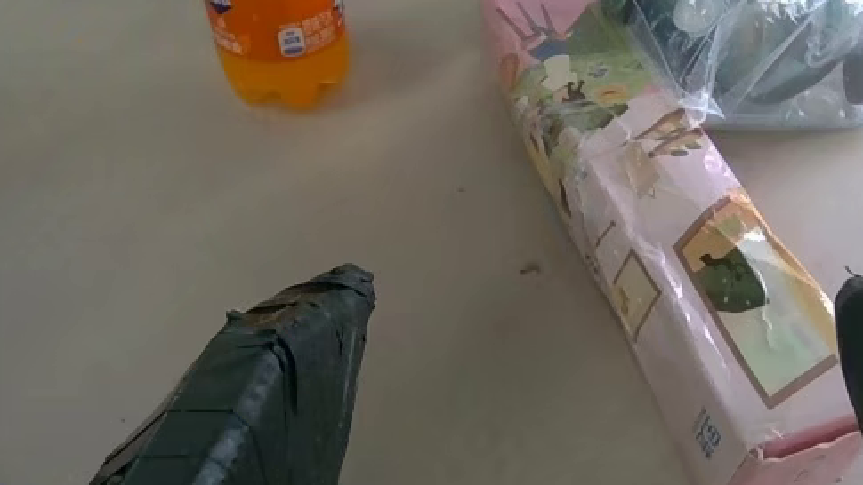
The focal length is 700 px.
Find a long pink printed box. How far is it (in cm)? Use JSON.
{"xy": [728, 322], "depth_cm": 19.2}
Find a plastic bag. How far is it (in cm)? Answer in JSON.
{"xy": [776, 20], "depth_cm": 26.9}
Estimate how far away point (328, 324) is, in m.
0.084
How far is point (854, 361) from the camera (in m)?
0.095
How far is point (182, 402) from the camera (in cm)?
6.4
